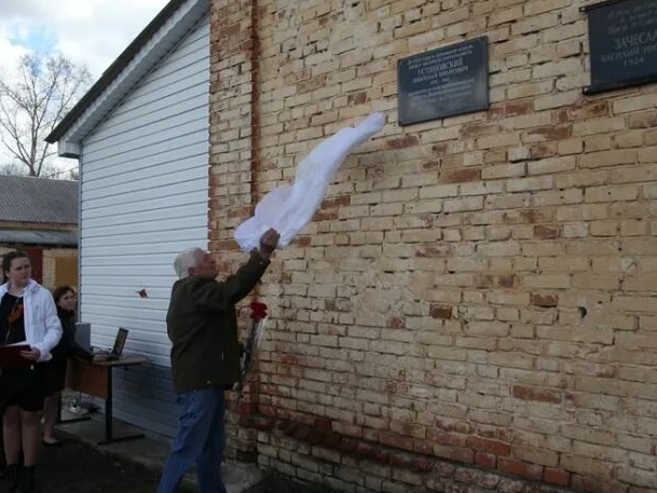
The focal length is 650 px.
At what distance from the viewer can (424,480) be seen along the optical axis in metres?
3.94

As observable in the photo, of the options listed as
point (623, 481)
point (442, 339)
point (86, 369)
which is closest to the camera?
point (623, 481)

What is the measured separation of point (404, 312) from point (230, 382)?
1212mm

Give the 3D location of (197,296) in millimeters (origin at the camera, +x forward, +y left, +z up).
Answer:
(4022, 822, -312)

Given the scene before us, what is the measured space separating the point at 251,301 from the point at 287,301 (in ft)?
1.14

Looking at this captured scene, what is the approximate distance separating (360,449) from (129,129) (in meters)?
4.86

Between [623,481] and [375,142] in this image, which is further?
[375,142]

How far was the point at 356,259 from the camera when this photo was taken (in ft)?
14.5

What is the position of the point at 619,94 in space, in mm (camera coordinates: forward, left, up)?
(3326, -1439, 755)

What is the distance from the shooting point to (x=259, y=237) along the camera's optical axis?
3837mm

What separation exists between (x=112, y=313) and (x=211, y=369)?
3947 mm

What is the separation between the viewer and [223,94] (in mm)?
5339

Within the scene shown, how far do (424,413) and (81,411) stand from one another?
518cm

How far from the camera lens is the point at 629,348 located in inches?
128

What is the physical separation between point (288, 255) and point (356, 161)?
90 cm

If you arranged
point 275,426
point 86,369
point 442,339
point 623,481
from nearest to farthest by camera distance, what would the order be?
1. point 623,481
2. point 442,339
3. point 275,426
4. point 86,369

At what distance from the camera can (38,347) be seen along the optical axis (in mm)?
4775

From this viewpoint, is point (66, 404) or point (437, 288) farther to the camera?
point (66, 404)

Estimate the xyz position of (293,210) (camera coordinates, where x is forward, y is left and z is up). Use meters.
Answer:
(3.87, 0.21, 0.21)

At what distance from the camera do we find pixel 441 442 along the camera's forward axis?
3937mm

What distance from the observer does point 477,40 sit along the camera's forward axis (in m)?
3.85

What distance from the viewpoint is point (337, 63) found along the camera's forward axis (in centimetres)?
459

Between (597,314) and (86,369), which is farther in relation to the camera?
(86,369)
